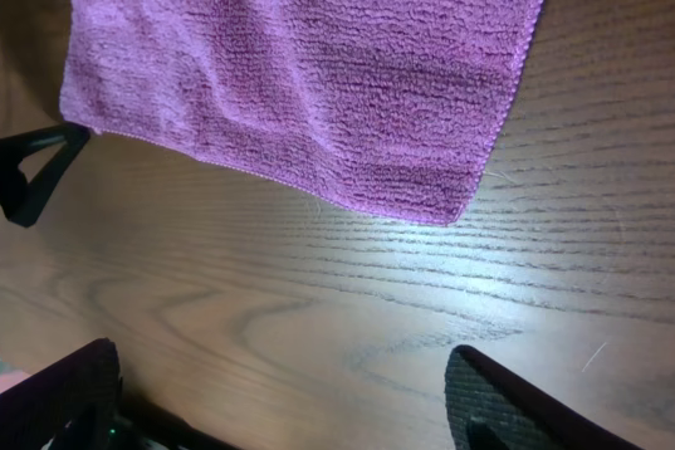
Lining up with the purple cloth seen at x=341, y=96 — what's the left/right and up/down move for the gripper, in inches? 1.0 inches right and 1.9 inches up should do it.
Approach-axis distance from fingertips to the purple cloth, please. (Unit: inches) Close to 4.0 inches.
